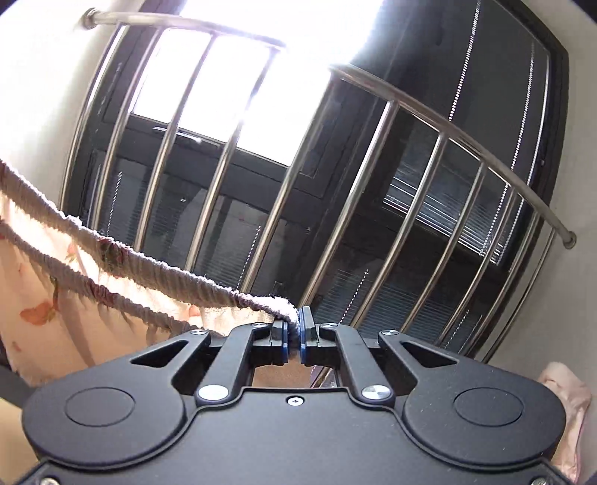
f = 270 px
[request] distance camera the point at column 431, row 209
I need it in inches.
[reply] Approximately 22.6 in.
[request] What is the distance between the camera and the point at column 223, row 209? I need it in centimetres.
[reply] Roughly 58.2 cm.
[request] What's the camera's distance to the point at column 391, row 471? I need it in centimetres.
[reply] 3.2 cm from the camera.
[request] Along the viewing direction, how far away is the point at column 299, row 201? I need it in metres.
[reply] 0.573 m or so.
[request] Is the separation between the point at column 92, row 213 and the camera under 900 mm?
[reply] Yes
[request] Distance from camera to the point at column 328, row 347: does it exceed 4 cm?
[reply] Yes
